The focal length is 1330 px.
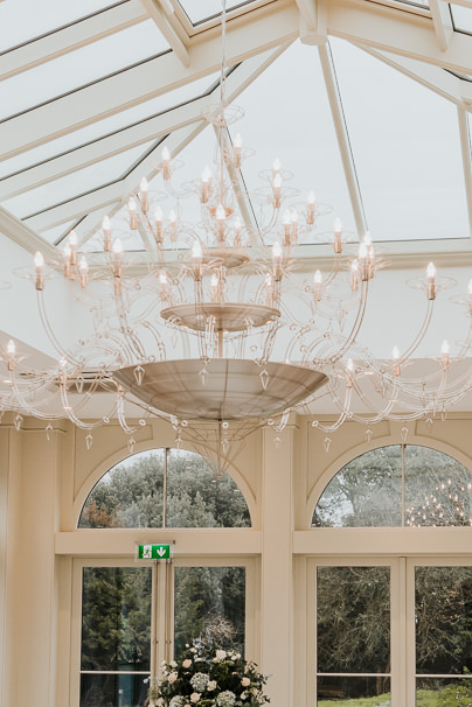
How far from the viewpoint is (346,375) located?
6.26 meters

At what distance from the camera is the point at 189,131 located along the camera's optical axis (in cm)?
1039

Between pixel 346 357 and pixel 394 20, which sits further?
pixel 394 20

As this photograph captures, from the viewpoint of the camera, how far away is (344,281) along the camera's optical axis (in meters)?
11.0

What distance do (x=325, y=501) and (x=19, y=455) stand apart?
10.4ft

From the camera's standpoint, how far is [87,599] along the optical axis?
44.9 feet

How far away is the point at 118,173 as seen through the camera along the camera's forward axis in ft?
35.2

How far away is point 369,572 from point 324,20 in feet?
19.3

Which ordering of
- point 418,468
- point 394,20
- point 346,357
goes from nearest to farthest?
1. point 346,357
2. point 394,20
3. point 418,468

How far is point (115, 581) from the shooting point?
13.6 m

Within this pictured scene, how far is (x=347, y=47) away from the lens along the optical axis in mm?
9437

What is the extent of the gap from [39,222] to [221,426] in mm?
5193

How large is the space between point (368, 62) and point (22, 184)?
2643mm

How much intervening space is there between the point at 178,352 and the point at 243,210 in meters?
1.34

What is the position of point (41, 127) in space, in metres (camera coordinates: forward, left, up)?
(9.25, 1.32, 1.53)

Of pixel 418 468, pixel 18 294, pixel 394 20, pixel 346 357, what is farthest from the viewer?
pixel 418 468

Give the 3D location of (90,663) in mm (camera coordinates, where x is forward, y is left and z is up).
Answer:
(13523, 1498, -3188)

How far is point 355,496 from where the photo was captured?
1321cm

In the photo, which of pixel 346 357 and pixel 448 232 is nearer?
pixel 346 357

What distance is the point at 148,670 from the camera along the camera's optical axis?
13318 mm

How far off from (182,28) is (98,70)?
63 centimetres

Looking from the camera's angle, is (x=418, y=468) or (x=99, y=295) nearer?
(x=99, y=295)

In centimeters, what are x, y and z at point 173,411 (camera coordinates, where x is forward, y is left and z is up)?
(539, 25, -24)
